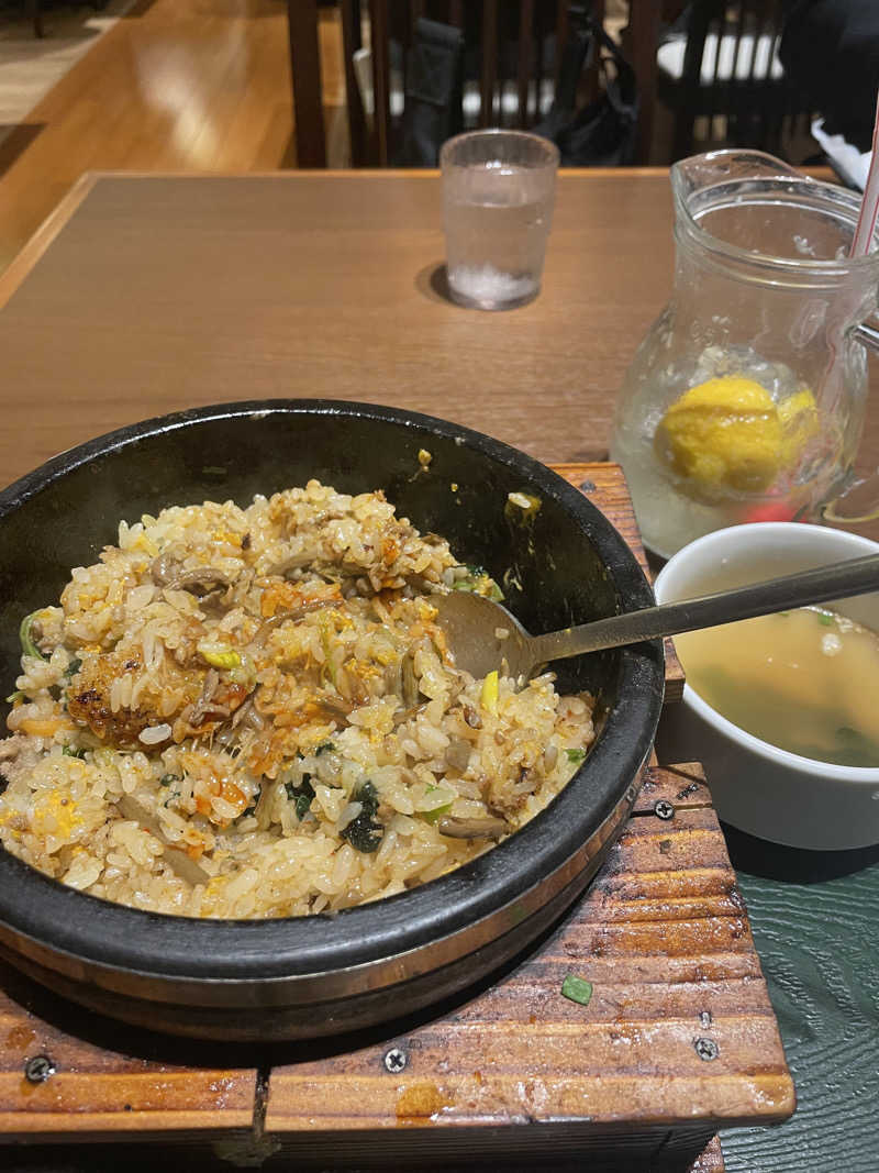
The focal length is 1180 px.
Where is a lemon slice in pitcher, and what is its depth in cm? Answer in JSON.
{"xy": [734, 436], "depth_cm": 45.9}
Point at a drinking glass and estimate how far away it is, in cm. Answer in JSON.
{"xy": [496, 214], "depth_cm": 62.0}
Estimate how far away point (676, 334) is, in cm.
49.0
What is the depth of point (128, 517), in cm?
43.6
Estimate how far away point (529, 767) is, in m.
0.371
